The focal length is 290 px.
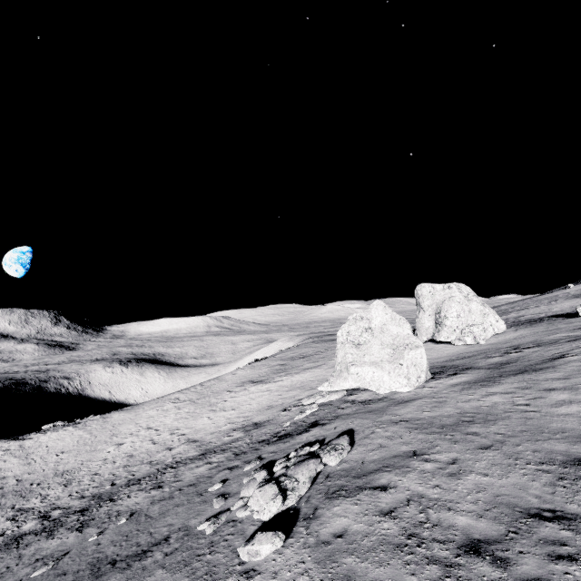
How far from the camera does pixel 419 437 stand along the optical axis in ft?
36.4

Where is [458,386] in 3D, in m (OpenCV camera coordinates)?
(8.98, 5.11, 15.48)

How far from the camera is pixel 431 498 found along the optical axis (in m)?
7.72

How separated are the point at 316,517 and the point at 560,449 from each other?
7.24 meters

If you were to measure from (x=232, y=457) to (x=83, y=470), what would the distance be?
1872cm

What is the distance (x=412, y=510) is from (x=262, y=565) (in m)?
4.00

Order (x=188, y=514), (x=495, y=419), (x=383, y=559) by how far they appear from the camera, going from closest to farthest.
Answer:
(x=383, y=559), (x=495, y=419), (x=188, y=514)

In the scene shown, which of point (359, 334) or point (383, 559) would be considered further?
point (359, 334)

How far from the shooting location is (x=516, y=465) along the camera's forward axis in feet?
26.6

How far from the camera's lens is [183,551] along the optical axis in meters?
9.20

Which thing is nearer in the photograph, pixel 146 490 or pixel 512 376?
pixel 512 376

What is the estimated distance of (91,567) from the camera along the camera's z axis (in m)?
10.5

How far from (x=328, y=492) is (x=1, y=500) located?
30457mm

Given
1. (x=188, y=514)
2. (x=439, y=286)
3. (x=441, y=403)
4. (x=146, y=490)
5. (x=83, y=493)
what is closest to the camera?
(x=188, y=514)

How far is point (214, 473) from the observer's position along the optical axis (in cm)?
1562

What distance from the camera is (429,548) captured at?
6273 millimetres

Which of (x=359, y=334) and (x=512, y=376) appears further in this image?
(x=359, y=334)

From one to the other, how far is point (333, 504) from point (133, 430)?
107ft

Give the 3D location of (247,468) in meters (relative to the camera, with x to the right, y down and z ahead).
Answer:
(-2.10, 8.70, 14.17)

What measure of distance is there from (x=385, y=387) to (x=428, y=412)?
13.7 feet

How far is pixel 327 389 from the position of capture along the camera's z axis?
792 inches

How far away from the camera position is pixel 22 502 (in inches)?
891

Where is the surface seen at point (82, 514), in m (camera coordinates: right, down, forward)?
(-12.29, 13.20, 17.14)
